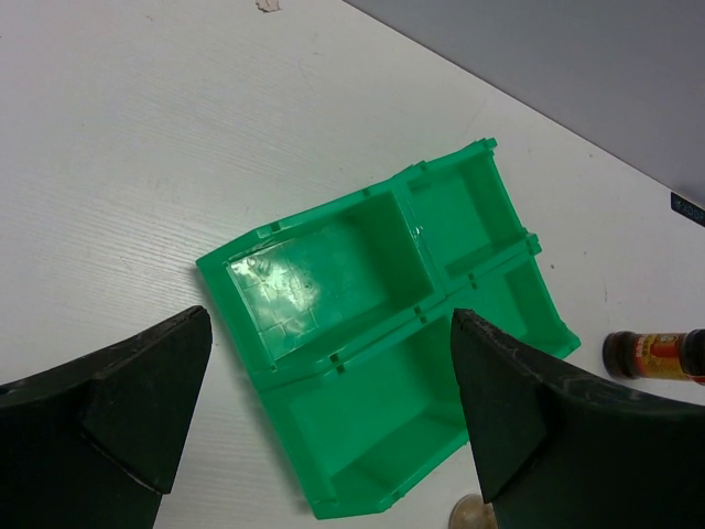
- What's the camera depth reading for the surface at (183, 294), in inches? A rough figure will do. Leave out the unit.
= 15
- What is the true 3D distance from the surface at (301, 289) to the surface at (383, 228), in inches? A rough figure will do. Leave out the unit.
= 4
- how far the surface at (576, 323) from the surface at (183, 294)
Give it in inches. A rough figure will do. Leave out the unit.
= 20
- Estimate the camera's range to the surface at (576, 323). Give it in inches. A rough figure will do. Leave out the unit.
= 23
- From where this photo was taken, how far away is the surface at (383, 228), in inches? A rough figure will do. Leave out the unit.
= 16
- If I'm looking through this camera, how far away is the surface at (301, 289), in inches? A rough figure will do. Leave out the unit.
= 16
